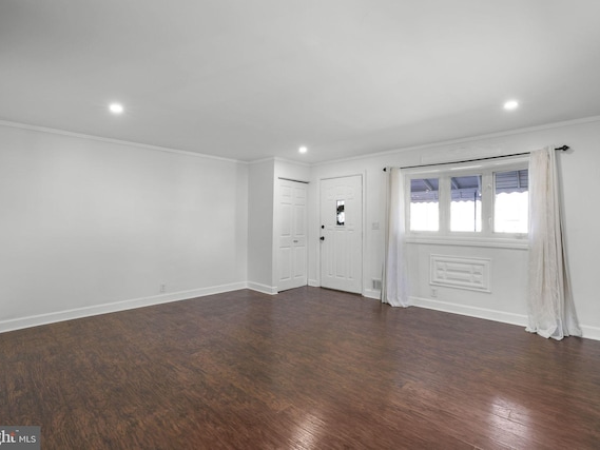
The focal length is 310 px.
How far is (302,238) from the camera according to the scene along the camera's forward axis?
646 cm

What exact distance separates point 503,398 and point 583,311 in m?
2.26

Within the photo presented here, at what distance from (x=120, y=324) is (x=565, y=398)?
4.72 m

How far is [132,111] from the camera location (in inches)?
137

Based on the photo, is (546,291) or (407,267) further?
(407,267)

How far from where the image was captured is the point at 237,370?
281cm

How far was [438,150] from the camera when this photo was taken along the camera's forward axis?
15.6ft

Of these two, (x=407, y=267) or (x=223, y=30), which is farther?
(x=407, y=267)

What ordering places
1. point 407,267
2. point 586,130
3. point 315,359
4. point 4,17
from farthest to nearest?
point 407,267 > point 586,130 > point 315,359 > point 4,17

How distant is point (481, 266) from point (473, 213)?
2.60 feet

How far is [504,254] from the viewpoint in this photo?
4.20 meters

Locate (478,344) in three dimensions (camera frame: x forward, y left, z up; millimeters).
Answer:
(3432, -1994, -1333)

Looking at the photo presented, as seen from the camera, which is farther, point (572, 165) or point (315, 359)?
point (572, 165)

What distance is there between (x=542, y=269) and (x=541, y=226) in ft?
1.74

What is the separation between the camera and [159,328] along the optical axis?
156 inches

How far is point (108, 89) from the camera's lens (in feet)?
9.55

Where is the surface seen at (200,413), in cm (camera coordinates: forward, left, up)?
(217, 69, -132)

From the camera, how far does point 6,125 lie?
151 inches

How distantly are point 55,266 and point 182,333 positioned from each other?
205 centimetres

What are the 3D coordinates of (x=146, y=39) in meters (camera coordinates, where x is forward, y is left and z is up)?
(2.11, 1.04, 1.25)

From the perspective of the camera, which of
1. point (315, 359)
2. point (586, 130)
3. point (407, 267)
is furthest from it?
point (407, 267)

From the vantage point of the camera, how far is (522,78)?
2.62 metres

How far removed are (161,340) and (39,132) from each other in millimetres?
3154
